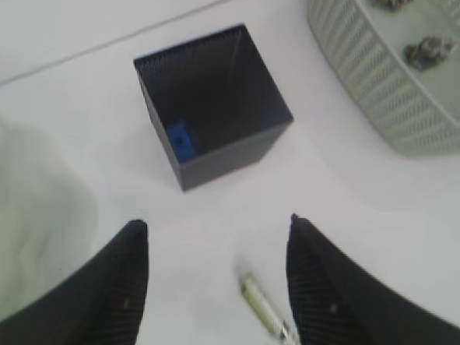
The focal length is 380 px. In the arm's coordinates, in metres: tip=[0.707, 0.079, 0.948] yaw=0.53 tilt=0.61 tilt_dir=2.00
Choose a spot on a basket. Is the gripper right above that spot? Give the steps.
Basket: at (412, 105)
Going straight down, the gripper lands at: (198, 241)
Offset right in the image ≈ 0.142 m
Offset up in the image ≈ 0.093 m
Image right, in the arm's axes = (cos(yaw), sin(yaw)) = (cos(0.53), sin(0.53)) = (0.863, 0.506)
Image up, in the arm's axes = (-sin(yaw), cos(yaw)) = (-0.506, 0.863)
Move = offset right × image right + offset up × image up = 0.142 × (0.863, 0.506) + 0.093 × (-0.506, 0.863) = (0.075, 0.152) m
Target = tip + move = (0.707, 0.079) + (0.075, 0.152) = (0.782, 0.231) m
Length of the move = √(0.075² + 0.152²) = 0.169 m
Lined up (within 0.02 m)? 0.169 ≥ 0.02, so no
